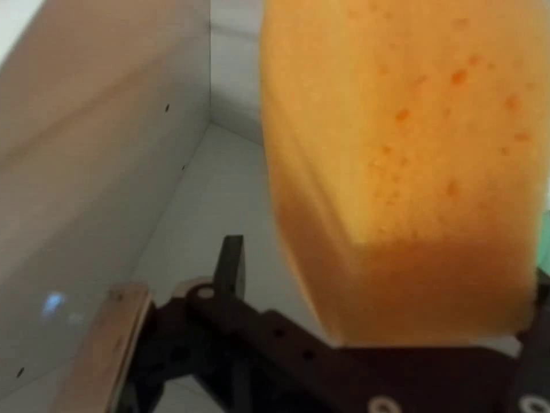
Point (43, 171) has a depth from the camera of 137 mm.
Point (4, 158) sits 113 mm from the camera.
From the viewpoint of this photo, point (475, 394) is 81 mm away.
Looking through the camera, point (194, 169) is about 382 mm away.
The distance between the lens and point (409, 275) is 117 mm.
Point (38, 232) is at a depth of 153 mm.
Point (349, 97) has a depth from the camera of 109 mm.
